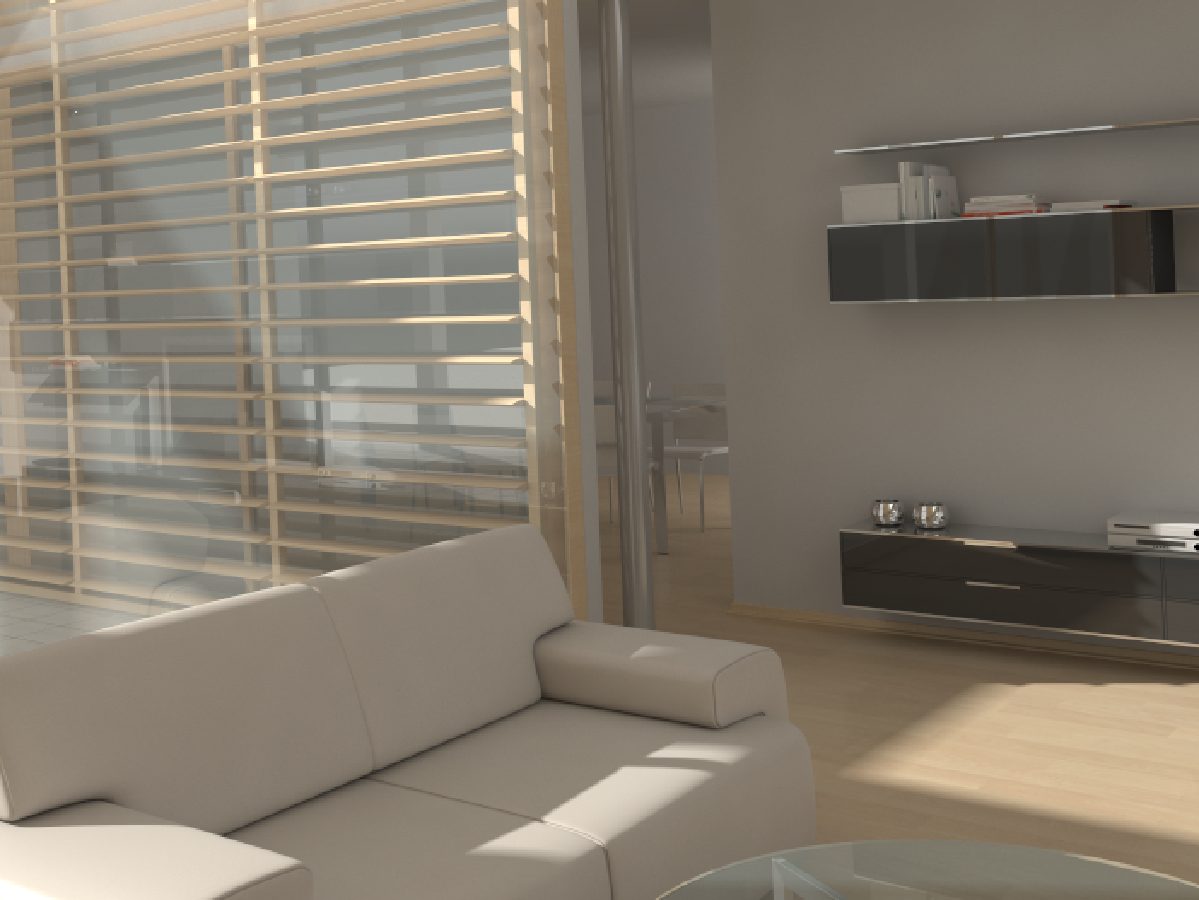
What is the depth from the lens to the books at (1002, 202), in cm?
566.2
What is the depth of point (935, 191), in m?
5.845
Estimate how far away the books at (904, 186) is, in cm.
591.9
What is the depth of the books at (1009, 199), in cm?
567.0
